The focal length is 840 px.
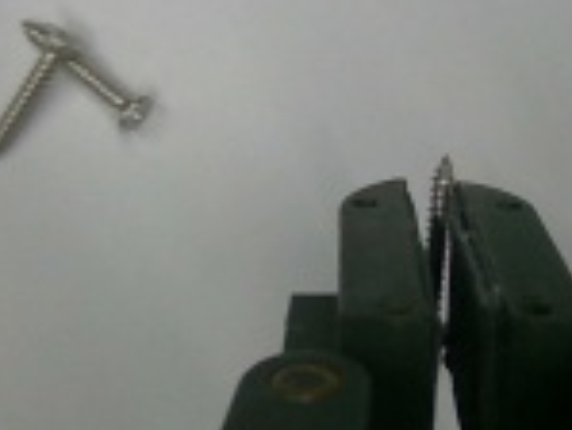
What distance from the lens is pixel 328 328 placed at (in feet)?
0.281

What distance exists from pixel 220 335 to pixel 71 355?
25mm

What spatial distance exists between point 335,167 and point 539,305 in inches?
2.47

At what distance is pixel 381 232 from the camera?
92 millimetres

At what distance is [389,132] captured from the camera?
5.25 inches

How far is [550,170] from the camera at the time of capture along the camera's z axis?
0.429 ft

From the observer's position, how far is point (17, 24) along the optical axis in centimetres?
13.9

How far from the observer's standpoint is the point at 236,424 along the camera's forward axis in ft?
0.219

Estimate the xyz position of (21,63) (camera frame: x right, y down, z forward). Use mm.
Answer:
(-42, -25, 139)

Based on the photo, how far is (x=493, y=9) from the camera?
5.14 inches

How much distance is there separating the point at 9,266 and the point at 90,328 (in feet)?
0.054

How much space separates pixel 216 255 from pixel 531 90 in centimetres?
5.7

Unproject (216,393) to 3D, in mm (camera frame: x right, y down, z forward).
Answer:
(-11, 29, 139)

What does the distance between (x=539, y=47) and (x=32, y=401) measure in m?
0.101

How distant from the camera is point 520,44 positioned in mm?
130

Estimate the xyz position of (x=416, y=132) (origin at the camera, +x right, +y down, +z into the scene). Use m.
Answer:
(0.021, -0.013, 0.133)

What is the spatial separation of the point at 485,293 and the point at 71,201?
0.081m

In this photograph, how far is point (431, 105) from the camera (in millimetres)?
132
